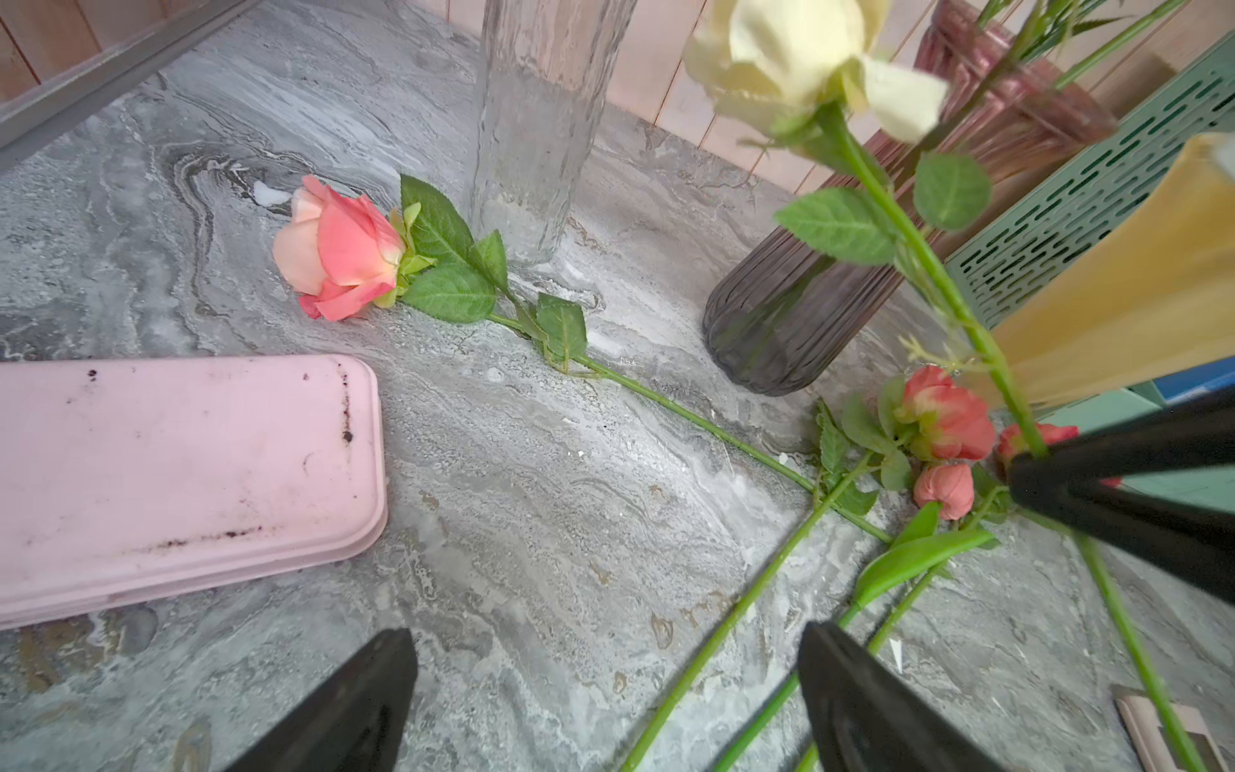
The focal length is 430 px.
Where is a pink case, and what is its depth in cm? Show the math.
Position in the image: (186, 475)
Opposite edges: (185, 358), (193, 589)
Size in the image = sqrt((193 - 185)^2 + (589 - 358)^2) = 231 px
Actual size: about 9.1 cm
Distance from the camera = focal length * actual size / size in the image = 430 * 9.1 / 231 = 16.9 cm
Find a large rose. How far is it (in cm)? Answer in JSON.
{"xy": [341, 248], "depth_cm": 22.0}
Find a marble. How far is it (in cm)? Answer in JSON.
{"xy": [581, 532], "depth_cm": 24.0}
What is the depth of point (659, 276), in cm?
37.1
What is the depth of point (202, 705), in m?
0.159
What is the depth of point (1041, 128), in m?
0.182
